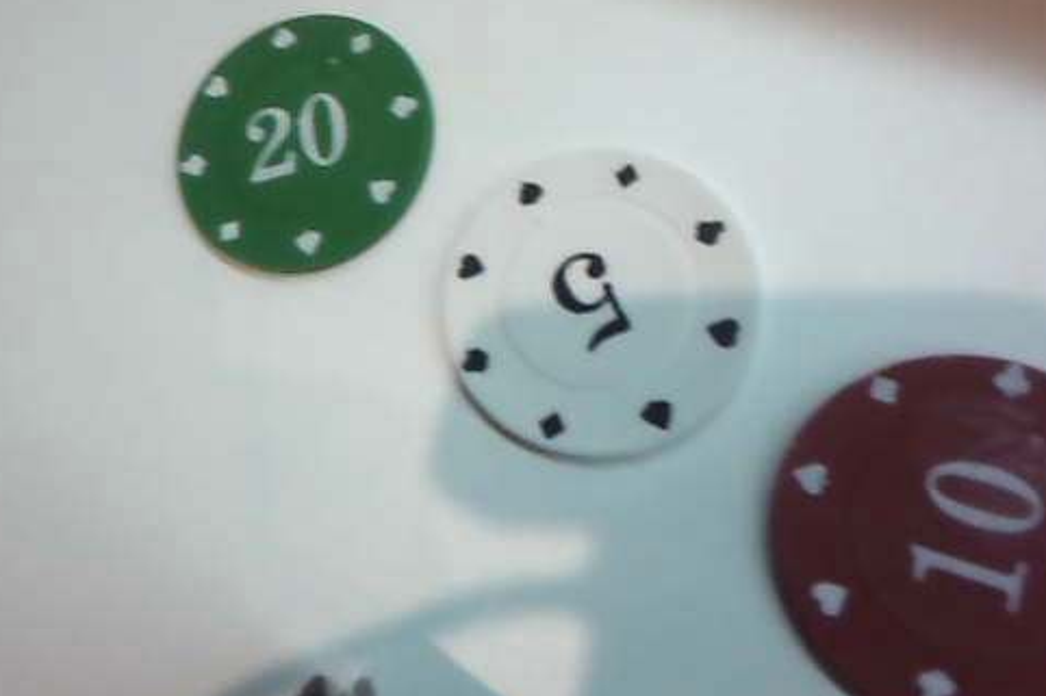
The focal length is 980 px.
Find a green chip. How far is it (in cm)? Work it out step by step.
Pixel: (304, 146)
Endpoints: (188, 203), (424, 84)
Size in pixels = sqrt((424 - 188)^2 + (203 - 84)^2) = 264 px
True size: about 3.8 cm
Distance = focal length * true size / size in pixels = 980 * 3.8 / 264 = 14.1 cm
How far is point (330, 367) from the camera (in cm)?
13.1
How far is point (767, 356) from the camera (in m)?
0.12
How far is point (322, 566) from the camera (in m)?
0.12
